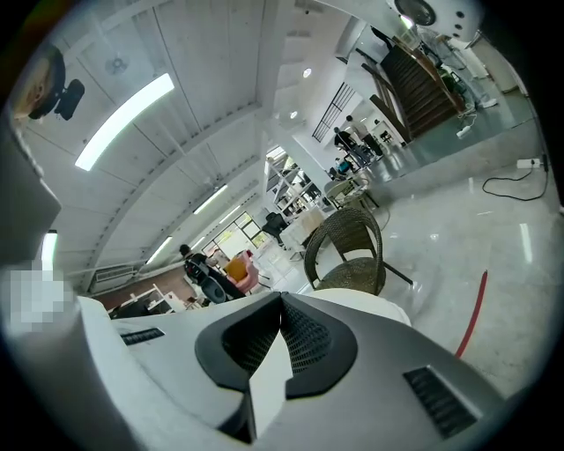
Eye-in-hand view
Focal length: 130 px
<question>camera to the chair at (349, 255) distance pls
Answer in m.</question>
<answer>Its depth is about 1.386 m.</answer>
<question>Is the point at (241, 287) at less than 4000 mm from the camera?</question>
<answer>yes</answer>
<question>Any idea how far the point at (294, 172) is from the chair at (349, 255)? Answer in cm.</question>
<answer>Estimated: 200.9 cm.</answer>
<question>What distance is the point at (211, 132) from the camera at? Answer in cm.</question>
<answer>Estimated at 169.8 cm.</answer>
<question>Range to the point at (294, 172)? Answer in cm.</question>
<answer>Its depth is about 267.2 cm.</answer>
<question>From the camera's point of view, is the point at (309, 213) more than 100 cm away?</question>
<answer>yes</answer>
